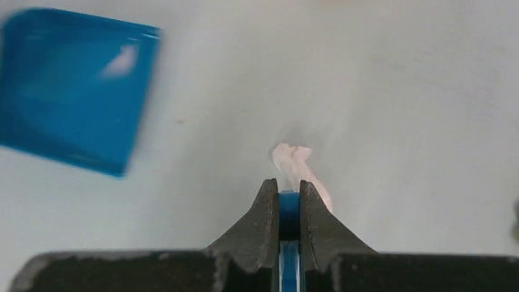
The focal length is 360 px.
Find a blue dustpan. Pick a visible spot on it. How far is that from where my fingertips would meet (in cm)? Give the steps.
Where the fingertips would meet: pixel (291, 188), depth ≈ 14.9 cm
Blue dustpan: pixel (75, 71), depth ≈ 30.7 cm
Ahead = object depth - fingertip depth = 30.7 - 14.9 = 15.8 cm
Right of the fingertips ≈ -19.0 cm
Down from the fingertips ≈ -8.5 cm
Straight-line distance = √(ahead² + right² + down²) = √(15.8² + (-19.0)² + (-8.5)²) = 26.1 cm
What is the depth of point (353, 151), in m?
0.309
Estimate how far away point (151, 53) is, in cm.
31.5
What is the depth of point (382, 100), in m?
0.327
